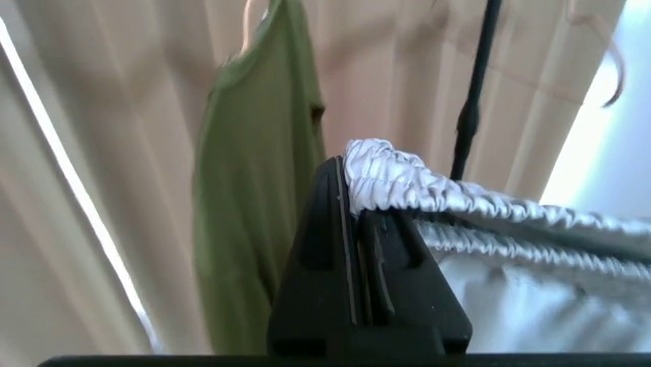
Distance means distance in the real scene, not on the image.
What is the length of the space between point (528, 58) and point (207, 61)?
67.9cm

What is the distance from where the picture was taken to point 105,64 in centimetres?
42.6

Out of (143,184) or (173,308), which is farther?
(173,308)

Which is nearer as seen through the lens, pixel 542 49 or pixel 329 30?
pixel 329 30

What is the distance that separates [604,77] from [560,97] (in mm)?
148

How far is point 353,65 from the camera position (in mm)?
581

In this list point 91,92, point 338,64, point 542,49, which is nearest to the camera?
point 91,92

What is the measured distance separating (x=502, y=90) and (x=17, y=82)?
2.809 ft

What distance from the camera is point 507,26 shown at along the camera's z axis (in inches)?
26.40

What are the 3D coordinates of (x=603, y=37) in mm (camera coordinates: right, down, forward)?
(668, -351, 800)

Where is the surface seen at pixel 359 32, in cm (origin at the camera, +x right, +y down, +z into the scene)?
(5.7, -25.1, 55.3)

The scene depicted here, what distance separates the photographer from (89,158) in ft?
1.57

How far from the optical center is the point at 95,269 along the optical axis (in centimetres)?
56.9

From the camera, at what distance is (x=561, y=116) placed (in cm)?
89.4

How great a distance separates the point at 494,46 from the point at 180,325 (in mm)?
895

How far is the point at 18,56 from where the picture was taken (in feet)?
1.27

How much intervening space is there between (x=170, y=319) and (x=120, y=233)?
251 millimetres

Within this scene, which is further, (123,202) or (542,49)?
(542,49)

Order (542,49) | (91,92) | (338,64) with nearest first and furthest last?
(91,92) → (338,64) → (542,49)

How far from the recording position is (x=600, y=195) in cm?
104.4

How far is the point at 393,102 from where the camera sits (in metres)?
0.65

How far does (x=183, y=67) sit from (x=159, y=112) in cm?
7.5

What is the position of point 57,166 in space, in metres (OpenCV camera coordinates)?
(-0.376, -0.024, 0.462)
